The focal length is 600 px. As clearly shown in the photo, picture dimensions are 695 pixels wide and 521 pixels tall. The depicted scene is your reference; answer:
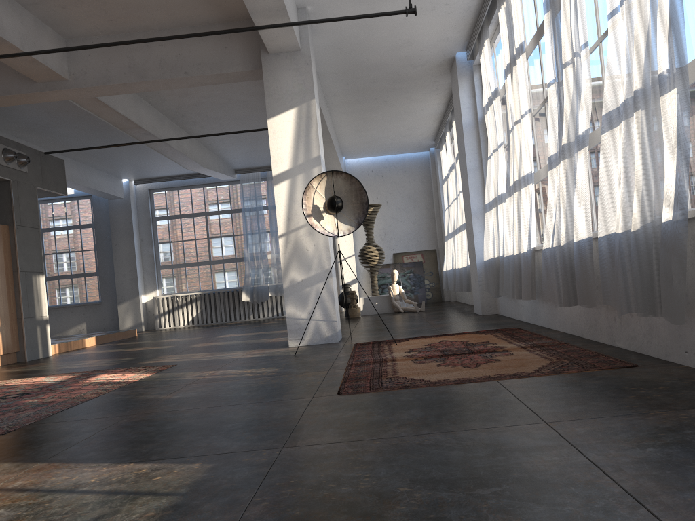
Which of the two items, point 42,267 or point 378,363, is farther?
point 42,267

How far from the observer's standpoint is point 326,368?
4.88 m

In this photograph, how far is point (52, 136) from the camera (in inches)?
442

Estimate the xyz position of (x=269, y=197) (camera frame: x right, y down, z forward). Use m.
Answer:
(-2.70, -1.99, 15.72)

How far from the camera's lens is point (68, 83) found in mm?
7293

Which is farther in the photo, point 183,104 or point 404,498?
point 183,104

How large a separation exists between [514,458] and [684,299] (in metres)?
1.46

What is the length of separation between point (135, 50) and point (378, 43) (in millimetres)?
3183

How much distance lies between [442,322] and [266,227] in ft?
28.4

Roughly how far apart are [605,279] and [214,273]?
13362mm

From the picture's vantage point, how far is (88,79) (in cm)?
729

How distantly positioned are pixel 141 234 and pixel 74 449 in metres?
14.2

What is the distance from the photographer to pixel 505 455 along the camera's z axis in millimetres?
2105

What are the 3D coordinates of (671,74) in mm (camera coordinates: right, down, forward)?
(1548, -1035, 3119)

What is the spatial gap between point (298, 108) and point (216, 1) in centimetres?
145

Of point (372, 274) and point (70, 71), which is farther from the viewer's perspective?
point (372, 274)

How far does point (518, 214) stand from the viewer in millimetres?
6453

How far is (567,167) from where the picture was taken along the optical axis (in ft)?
15.6

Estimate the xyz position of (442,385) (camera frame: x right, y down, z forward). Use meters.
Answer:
(0.41, 0.67, 3.57)

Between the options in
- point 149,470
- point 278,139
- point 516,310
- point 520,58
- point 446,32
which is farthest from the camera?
point 446,32

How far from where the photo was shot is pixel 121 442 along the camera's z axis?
9.53 feet

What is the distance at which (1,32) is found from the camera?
6.02 metres

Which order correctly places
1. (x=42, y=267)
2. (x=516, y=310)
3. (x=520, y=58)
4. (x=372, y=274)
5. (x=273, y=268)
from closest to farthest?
1. (x=520, y=58)
2. (x=516, y=310)
3. (x=42, y=267)
4. (x=372, y=274)
5. (x=273, y=268)
